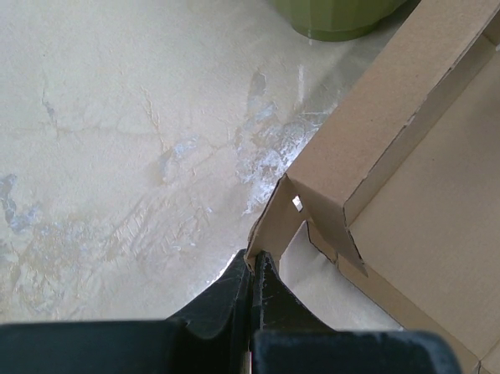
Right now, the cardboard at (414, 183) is 154 mm from the gripper tips.
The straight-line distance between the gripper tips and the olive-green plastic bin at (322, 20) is 174 mm.
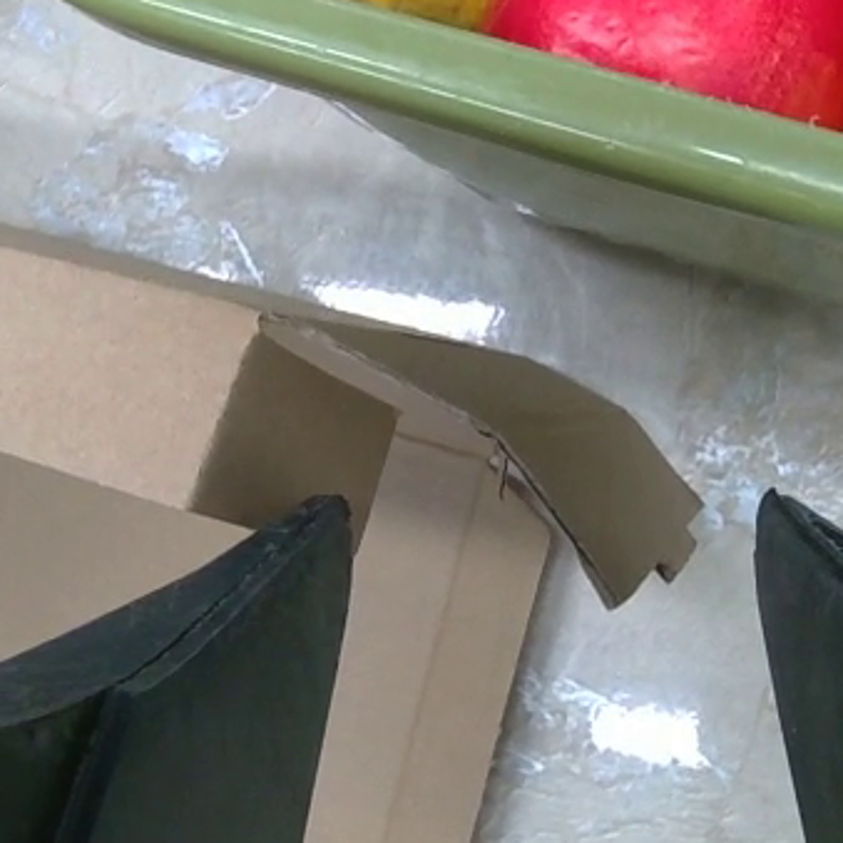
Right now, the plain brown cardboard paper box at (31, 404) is 77 mm from the gripper tips.
